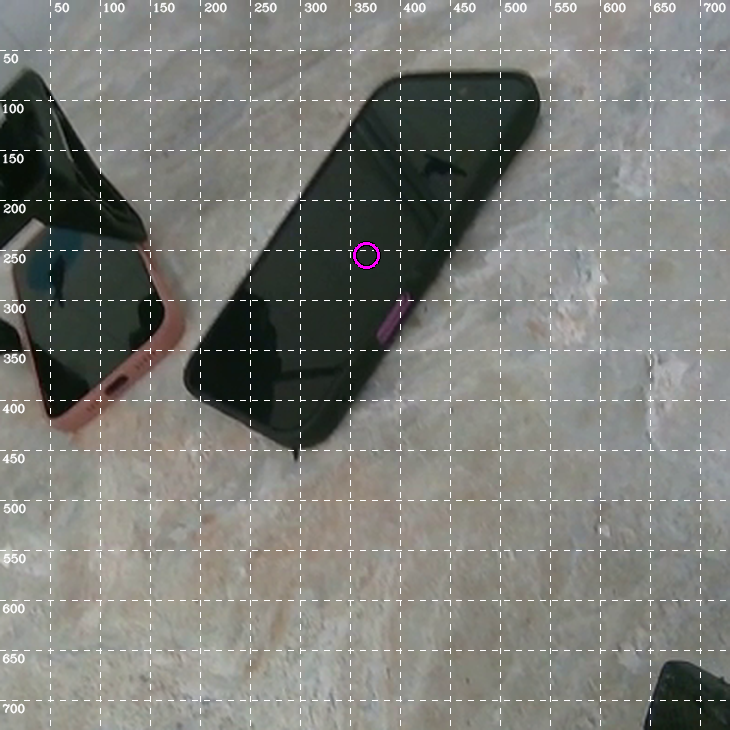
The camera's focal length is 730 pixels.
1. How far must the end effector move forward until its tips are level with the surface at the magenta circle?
Roughly 17.7 cm.
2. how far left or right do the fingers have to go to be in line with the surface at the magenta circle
2.4 cm right.
